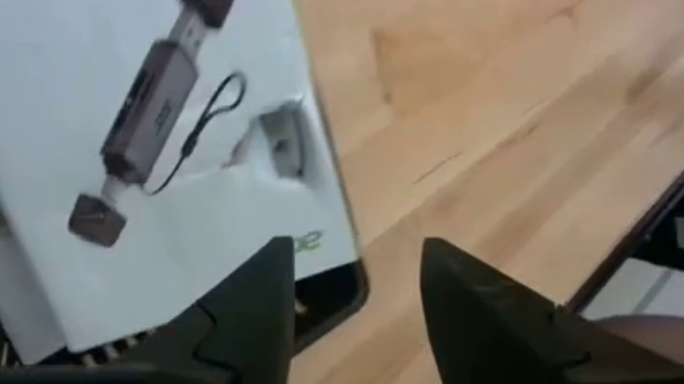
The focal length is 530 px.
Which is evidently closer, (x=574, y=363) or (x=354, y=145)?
(x=574, y=363)

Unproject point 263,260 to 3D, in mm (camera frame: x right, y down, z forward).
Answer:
(-14, 12, 92)

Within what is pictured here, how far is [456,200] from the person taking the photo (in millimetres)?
347

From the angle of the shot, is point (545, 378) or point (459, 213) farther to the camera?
point (459, 213)

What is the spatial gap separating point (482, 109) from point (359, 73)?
0.362 feet

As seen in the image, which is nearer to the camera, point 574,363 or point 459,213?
point 574,363

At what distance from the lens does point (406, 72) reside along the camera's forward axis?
0.303 metres

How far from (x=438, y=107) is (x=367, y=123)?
0.059 metres

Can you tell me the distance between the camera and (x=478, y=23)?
0.336 meters

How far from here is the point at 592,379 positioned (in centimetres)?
5.6

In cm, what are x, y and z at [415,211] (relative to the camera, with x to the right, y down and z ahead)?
(4.4, 1.1, 32.3)

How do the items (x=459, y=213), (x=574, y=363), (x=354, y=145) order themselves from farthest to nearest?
(x=459, y=213) > (x=354, y=145) > (x=574, y=363)

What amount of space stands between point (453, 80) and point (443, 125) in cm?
2.9

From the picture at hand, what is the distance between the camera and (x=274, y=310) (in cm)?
7.5

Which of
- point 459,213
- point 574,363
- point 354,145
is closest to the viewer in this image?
point 574,363

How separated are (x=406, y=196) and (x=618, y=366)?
0.841 ft

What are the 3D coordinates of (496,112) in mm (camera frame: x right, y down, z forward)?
(105, -54, 361)

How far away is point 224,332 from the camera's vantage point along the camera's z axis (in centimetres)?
6.5

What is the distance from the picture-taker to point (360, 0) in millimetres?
275

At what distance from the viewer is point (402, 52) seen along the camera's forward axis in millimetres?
299

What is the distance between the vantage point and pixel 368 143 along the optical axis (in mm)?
291

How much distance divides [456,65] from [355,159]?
99mm

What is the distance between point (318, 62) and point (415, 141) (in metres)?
0.085
